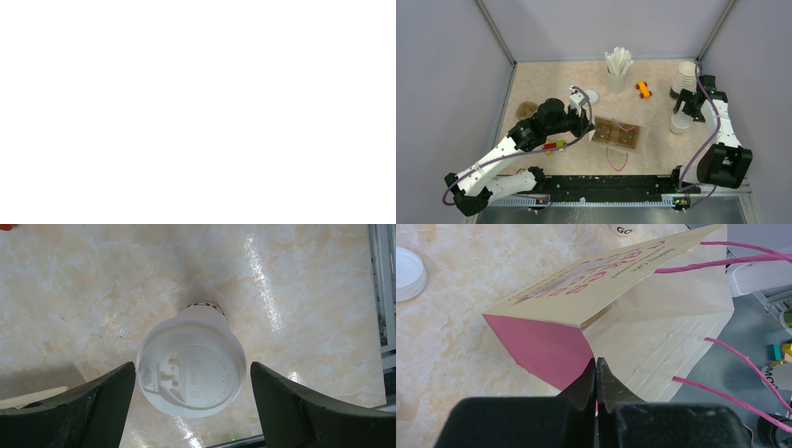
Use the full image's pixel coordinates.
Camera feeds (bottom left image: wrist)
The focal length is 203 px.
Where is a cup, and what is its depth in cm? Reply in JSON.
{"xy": [191, 366], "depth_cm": 15.0}
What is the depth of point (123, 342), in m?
0.28
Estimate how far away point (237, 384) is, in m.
0.15
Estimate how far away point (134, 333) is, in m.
0.28
